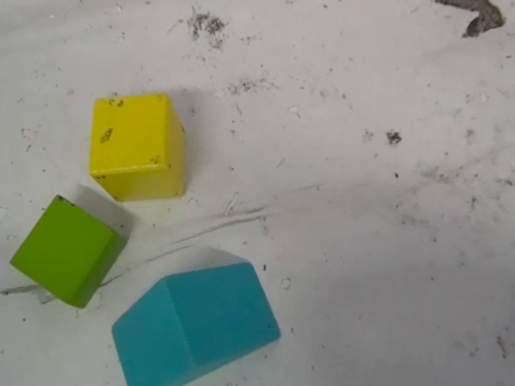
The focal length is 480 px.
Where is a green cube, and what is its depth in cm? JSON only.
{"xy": [69, 253], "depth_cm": 17.8}
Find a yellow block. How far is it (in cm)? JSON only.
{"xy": [139, 132], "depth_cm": 17.6}
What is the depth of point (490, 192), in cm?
18.9
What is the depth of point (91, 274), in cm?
17.8
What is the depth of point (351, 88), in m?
0.209
